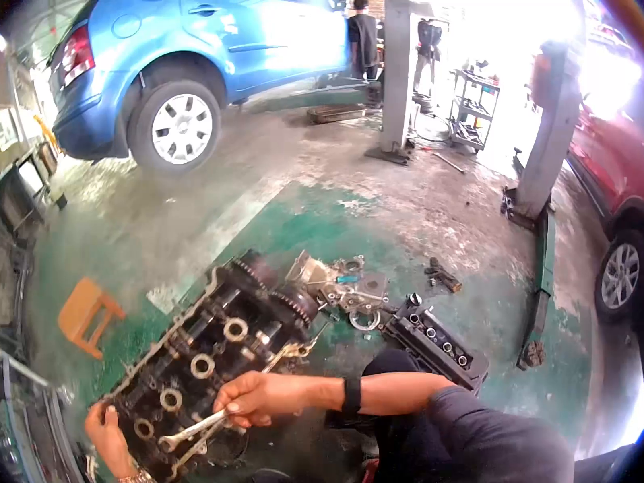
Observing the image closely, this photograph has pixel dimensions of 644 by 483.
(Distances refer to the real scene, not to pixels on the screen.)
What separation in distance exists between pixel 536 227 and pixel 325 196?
1.510m

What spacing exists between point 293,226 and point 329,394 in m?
1.064

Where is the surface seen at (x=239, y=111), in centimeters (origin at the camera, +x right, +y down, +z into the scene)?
(-56.0, -90.3, 147.4)

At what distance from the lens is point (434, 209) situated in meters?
1.375

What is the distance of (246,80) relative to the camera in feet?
4.011

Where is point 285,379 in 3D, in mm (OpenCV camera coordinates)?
(-46, 180, 284)

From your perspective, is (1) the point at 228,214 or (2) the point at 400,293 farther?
(1) the point at 228,214

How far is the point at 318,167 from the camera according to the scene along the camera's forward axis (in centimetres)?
171.5

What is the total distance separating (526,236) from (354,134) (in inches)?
62.52

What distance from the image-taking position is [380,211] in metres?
1.368

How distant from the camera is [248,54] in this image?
3.795 ft

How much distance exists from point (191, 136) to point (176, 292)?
80.4 centimetres

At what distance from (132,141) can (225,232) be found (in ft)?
2.382

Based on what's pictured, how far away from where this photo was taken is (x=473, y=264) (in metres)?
1.102

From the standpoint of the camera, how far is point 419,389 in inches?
12.02

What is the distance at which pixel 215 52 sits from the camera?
0.988 metres

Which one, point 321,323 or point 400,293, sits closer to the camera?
point 321,323

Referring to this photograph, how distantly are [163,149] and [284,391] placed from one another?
3.960ft

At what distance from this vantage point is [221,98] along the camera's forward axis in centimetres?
130.3

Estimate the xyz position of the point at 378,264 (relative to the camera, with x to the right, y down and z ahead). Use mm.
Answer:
(265, 107, 1126)
